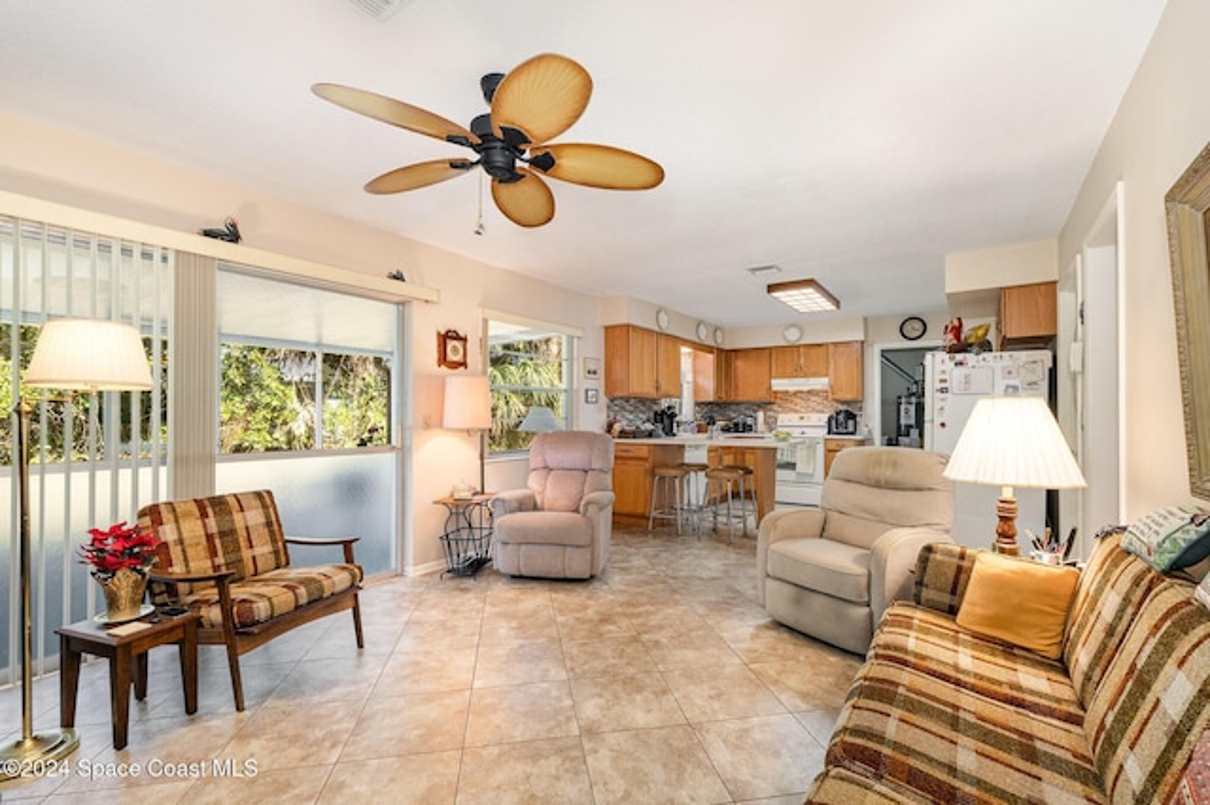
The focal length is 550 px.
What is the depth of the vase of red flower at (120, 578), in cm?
207.8
